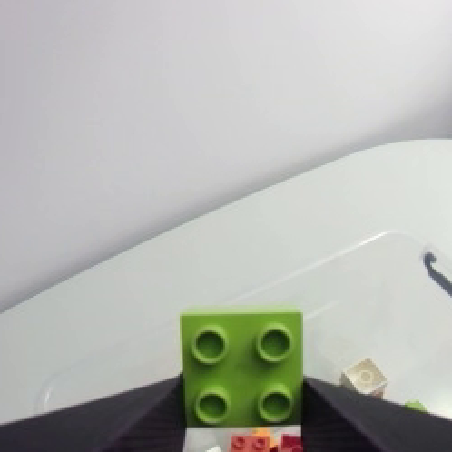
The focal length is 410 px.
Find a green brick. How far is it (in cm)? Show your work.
Position in the image: (244, 365)
Opposite edges: (182, 366), (302, 366)
Size in the image = 302 - 182 = 120 px
True size ≈ 3.1 cm
Depth = focal length × true size / size in the image = 410 × 3.1 / 120 = 10.6 cm
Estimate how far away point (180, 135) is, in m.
0.52
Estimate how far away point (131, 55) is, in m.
0.41
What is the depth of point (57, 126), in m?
0.41
